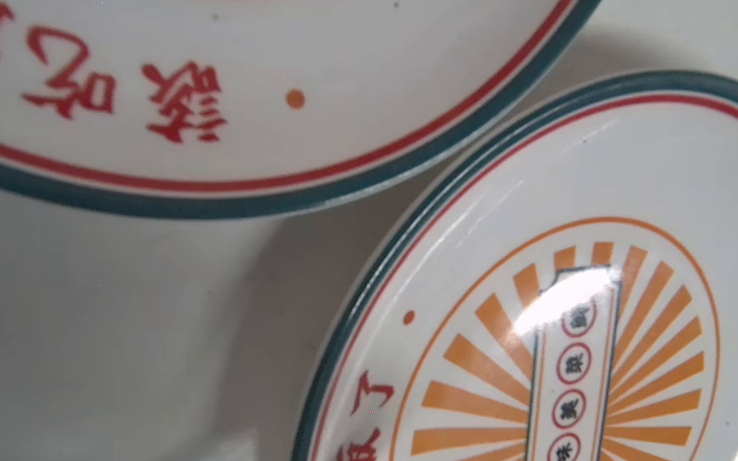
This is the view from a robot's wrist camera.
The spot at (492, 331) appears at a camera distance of 4.8in.
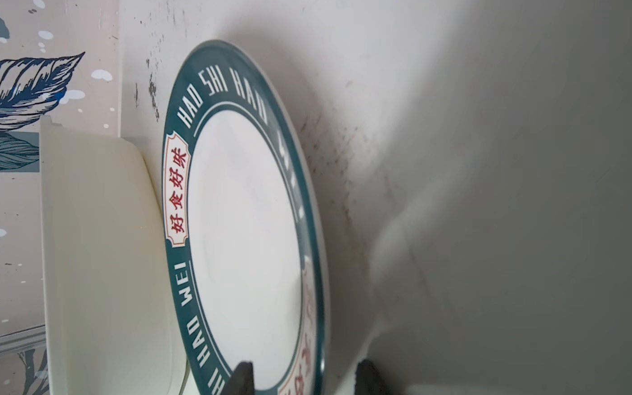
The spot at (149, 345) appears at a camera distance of 8.8in.
